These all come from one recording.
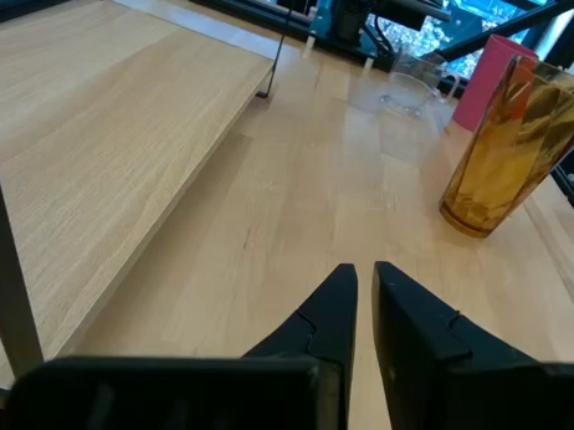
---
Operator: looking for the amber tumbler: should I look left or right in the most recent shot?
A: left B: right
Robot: B
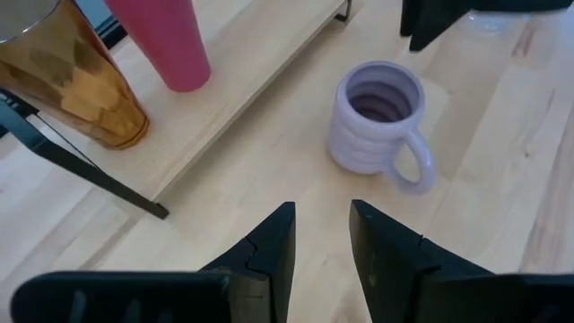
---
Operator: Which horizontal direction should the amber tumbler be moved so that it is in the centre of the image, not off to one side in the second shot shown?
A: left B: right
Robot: B
